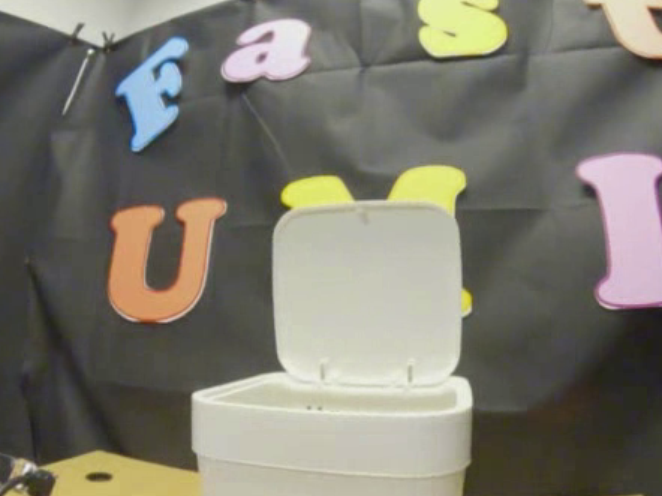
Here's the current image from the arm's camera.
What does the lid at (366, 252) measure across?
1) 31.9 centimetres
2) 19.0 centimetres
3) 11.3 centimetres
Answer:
2)
